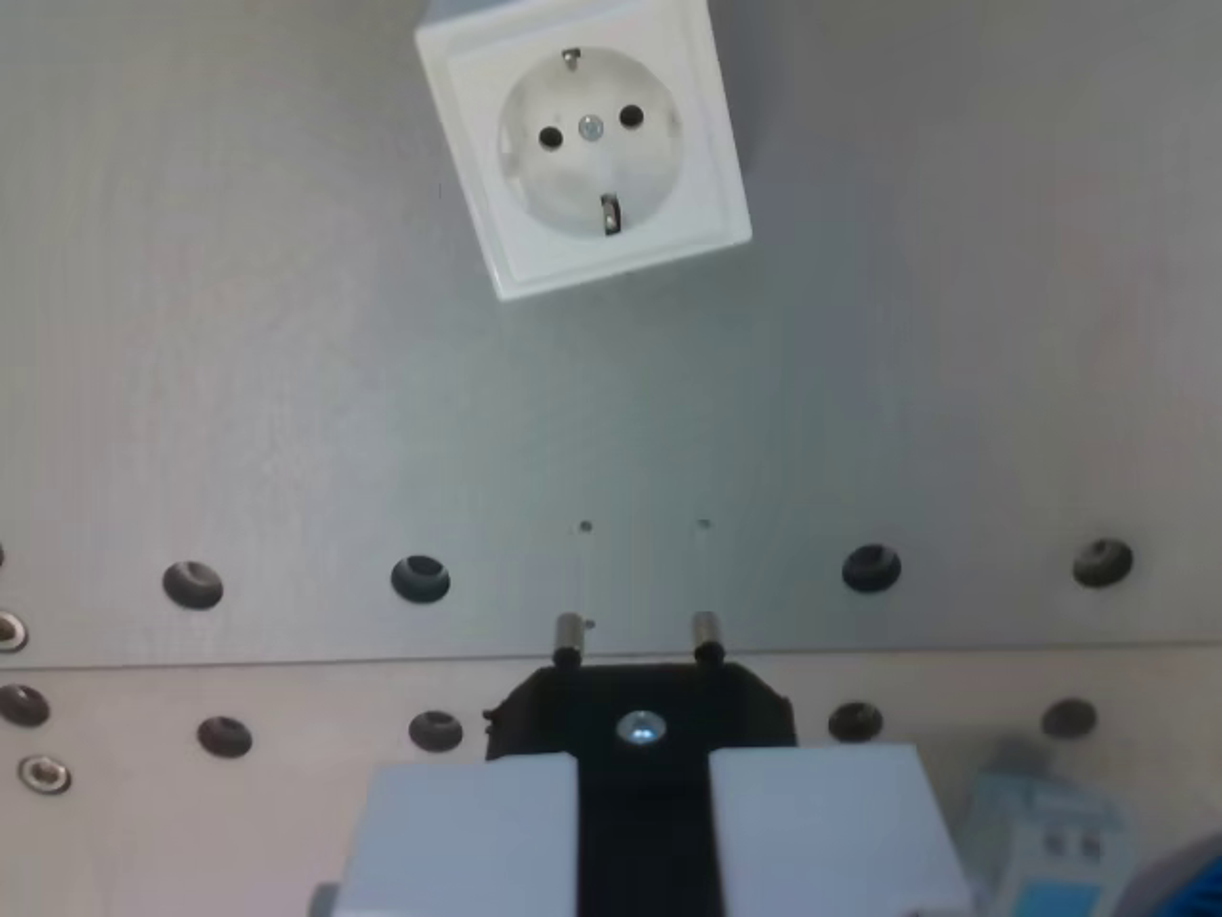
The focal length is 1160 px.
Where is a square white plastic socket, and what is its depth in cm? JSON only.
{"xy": [583, 109], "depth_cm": 26.2}
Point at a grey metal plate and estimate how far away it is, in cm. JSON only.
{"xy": [270, 377], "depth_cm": 33.0}
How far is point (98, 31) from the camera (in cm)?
28.8
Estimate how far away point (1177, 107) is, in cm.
29.9
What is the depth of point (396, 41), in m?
0.288
